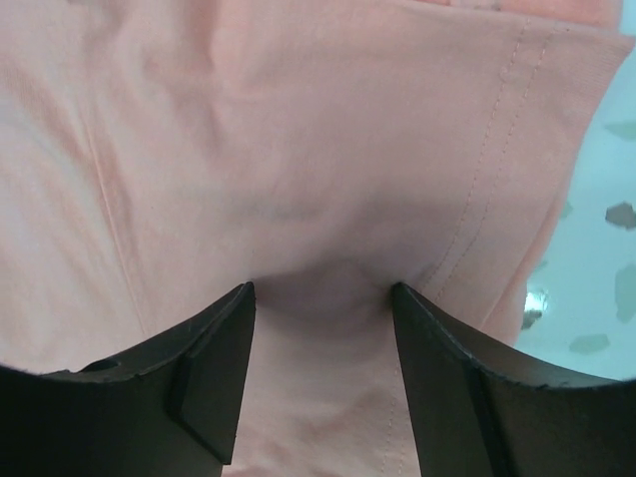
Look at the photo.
<question>Depth reading at point [344, 244]? Report lengths in centimetres. Digits only.</question>
<answer>14.5</answer>
<question>How far does the camera sit from point [166, 213]? Report lengths in centimetres. Digits only.</question>
<answer>15.3</answer>
<question>Can you tell if point [442, 301] is more than 6.3 cm away from the camera?</question>
<answer>Yes.</answer>
<question>What distance is there between point [573, 192] and point [442, 301]? Report lengths in centimetres. Digits only.</question>
<answer>6.0</answer>
<question>What's the depth of point [285, 43] in this frame? Report lengths in centimetres. Digits only.</question>
<answer>13.1</answer>
<question>Need depth of point [75, 21] from the camera. Report lengths in centimetres. Digits only.</question>
<answer>14.1</answer>
<question>Give me the depth of point [532, 282]. Report lengths in centimetres. Digits only.</question>
<answer>14.5</answer>
